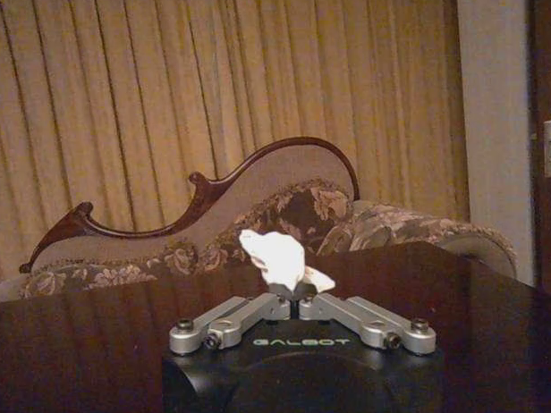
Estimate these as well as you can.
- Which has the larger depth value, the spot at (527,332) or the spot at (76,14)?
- the spot at (76,14)
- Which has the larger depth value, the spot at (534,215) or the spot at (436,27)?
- the spot at (436,27)
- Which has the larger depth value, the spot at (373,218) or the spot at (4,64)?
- the spot at (4,64)
